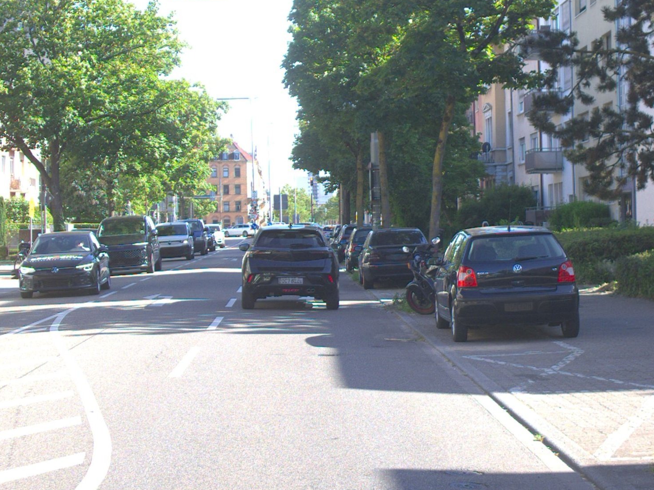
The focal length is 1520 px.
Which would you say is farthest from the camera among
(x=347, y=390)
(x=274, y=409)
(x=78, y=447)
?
(x=347, y=390)

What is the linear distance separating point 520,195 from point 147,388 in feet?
210

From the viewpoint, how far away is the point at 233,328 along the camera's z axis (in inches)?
873

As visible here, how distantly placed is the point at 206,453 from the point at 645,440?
3.10 meters

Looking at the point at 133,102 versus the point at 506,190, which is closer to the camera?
the point at 133,102

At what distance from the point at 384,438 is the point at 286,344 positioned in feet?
27.9

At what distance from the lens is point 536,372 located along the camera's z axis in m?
15.5

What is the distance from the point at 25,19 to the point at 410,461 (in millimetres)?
44634

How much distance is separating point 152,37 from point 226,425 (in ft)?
145

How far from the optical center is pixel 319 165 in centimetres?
7073

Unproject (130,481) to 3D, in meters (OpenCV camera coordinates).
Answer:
(-1.17, 1.41, 9.06)

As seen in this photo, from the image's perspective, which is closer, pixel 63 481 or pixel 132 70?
pixel 63 481

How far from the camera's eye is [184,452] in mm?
10240

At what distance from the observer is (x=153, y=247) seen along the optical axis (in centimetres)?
4977

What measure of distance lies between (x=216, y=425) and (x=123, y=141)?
143 ft

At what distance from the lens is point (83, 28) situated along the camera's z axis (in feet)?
174

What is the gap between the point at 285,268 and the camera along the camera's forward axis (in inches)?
1047

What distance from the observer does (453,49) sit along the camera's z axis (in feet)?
85.4

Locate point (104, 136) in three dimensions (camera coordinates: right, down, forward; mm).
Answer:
(-7710, -3749, 52582)

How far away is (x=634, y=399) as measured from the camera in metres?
13.0

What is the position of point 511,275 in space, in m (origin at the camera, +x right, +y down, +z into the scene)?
(2.31, 0.38, 19.00)

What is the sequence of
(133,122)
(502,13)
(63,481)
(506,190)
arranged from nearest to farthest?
(63,481), (502,13), (133,122), (506,190)

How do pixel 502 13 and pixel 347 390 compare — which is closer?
pixel 347 390
